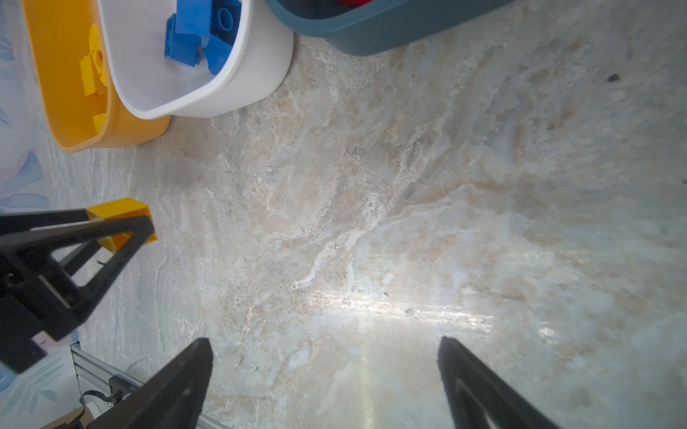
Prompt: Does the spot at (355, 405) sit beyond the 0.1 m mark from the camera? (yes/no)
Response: Yes

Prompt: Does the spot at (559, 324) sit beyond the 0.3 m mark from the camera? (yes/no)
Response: No

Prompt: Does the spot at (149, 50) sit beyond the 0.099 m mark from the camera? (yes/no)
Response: Yes

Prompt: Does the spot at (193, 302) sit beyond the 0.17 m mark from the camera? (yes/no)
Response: Yes

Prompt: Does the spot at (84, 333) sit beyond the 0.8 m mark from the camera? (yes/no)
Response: No

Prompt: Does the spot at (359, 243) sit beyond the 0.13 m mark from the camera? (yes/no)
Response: Yes

